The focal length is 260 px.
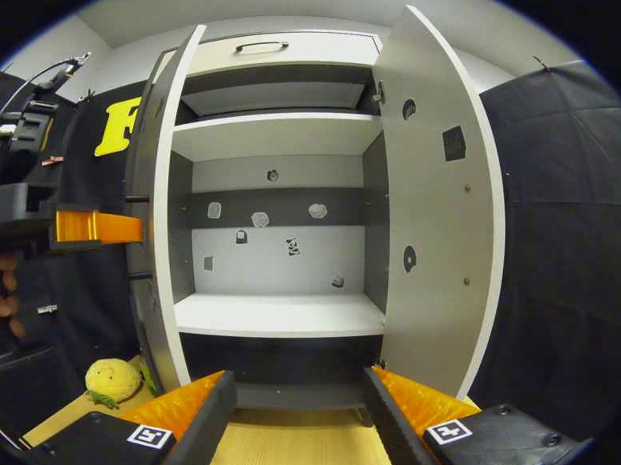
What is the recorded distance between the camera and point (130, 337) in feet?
2.607

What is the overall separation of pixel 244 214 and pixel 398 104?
515 mm

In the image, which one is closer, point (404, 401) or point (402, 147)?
point (404, 401)

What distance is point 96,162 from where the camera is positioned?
0.779 meters

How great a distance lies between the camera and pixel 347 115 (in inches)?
18.47

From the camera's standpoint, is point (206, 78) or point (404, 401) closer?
point (404, 401)

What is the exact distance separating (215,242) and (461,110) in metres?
0.681

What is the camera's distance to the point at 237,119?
0.462 meters

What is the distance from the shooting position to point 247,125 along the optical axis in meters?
0.484

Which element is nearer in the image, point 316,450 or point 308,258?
point 316,450

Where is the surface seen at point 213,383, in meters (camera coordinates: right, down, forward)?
(-0.057, 0.100, 0.119)

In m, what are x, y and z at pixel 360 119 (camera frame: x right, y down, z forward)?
(0.104, -0.262, 0.470)

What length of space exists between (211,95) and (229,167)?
25.6cm

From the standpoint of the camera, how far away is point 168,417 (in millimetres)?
72

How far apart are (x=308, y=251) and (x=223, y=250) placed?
246 millimetres

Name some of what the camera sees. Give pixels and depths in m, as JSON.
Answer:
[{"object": "open shoe cabinet", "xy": [278, 229], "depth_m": 0.708}, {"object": "yellow plush toy", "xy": [111, 379], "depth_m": 0.429}]

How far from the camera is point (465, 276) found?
213mm

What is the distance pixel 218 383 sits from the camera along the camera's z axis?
0.118m
